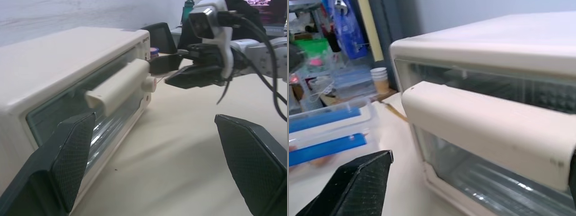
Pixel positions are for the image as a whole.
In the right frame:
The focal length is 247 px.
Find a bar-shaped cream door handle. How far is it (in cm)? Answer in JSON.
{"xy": [495, 131], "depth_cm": 11.6}
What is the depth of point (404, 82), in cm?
23.4
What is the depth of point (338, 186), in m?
0.07
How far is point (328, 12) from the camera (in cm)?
81.8
